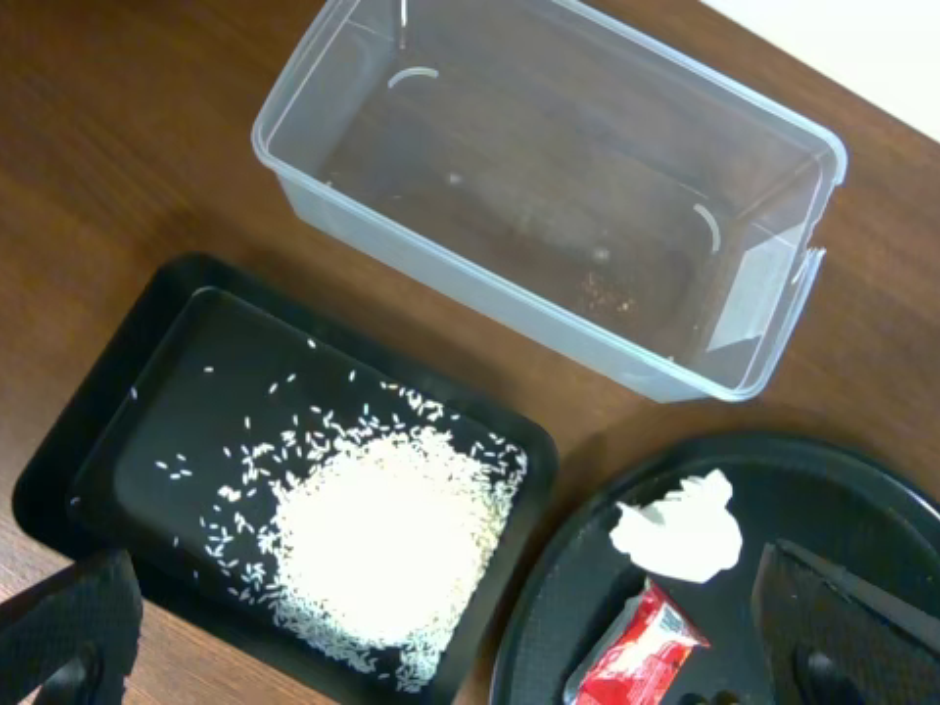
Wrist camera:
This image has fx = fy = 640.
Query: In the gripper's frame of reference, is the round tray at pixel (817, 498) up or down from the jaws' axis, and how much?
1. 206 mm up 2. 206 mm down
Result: 2.
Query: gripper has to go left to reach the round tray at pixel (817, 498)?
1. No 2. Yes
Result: 1.
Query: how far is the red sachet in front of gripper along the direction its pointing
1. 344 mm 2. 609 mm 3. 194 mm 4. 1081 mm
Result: 3.
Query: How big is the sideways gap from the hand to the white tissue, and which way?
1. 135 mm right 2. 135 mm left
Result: 1.
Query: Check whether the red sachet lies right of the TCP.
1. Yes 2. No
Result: 1.
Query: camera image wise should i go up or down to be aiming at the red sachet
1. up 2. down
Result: 2.
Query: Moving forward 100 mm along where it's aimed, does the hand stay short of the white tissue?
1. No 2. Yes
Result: 2.
